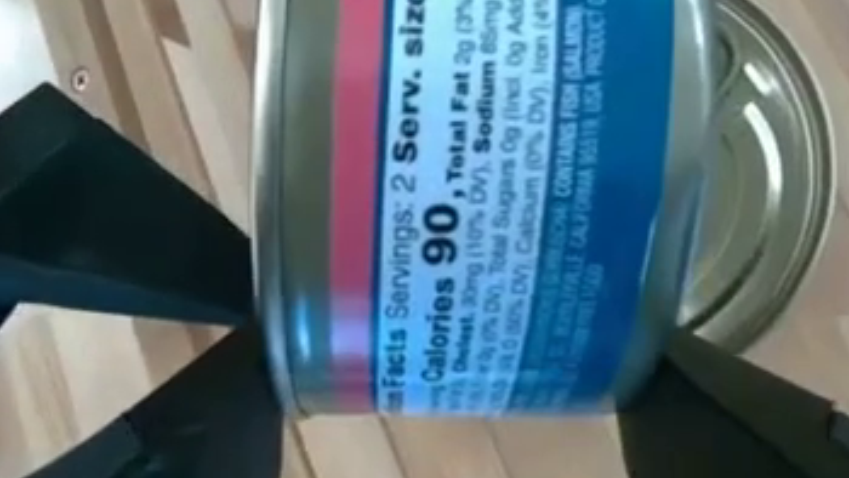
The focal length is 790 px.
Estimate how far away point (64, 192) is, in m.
0.14
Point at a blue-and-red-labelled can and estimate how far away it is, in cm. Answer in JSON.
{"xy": [486, 81], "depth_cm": 7.6}
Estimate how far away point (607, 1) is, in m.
0.08
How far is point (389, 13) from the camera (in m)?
0.08
